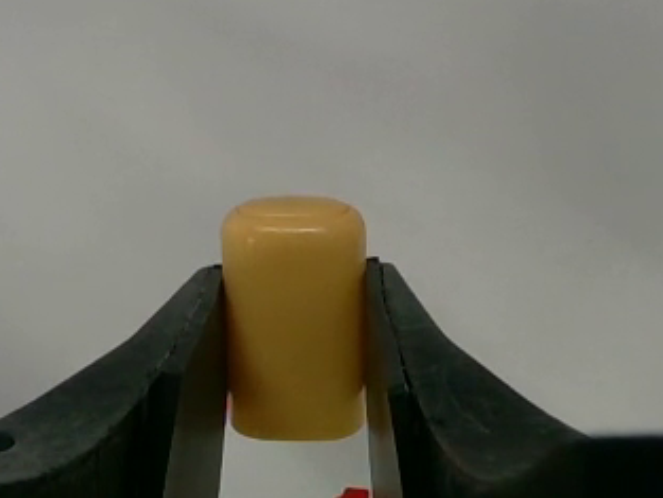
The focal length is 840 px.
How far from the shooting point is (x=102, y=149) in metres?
0.44

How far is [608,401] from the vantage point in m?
0.30

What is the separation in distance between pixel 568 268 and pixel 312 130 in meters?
0.13

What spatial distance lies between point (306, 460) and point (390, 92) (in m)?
0.16

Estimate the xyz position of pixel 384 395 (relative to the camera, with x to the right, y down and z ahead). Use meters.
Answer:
(0.006, 0.016, 0.095)

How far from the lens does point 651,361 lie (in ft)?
0.97

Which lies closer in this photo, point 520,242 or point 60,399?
point 60,399

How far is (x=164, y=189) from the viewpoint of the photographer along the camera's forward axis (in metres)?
0.42

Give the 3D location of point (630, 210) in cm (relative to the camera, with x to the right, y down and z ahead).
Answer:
(10.9, -1.4, 30.6)

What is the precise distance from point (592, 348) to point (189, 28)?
10.11 inches

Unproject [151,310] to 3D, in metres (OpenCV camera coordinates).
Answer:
(-0.087, 0.029, 0.409)

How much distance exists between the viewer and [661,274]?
0.30 m

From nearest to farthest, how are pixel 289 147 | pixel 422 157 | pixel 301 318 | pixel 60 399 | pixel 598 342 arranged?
pixel 60 399, pixel 301 318, pixel 598 342, pixel 422 157, pixel 289 147

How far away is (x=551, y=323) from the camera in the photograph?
0.31 m

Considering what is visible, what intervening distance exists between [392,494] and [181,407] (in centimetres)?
2.7

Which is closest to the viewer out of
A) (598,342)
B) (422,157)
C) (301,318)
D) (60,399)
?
(60,399)

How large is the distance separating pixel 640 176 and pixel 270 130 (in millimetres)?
169

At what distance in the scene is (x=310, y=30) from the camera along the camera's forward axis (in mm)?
391

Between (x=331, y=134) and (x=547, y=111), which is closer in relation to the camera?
(x=547, y=111)

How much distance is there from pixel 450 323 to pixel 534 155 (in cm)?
7.4

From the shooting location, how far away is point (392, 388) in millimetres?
93

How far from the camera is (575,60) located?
32.5cm

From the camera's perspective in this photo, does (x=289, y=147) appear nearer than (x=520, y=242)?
No
